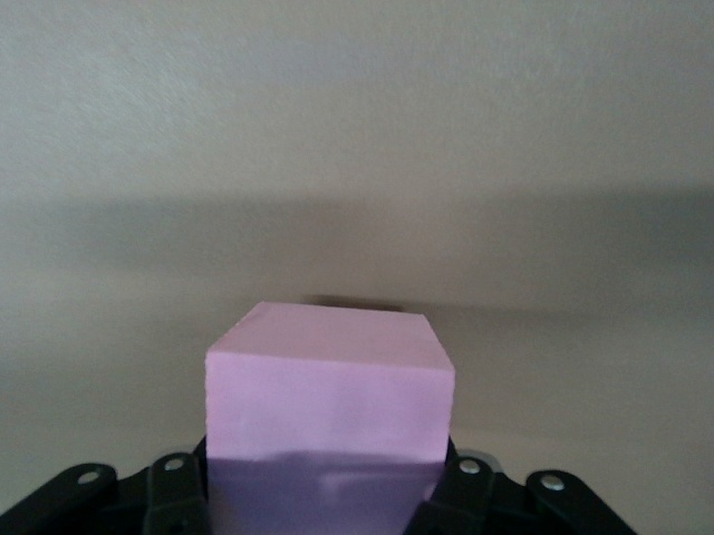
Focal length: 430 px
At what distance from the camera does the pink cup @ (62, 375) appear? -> not in the image
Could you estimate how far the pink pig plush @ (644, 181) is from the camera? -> pink pig plush not visible
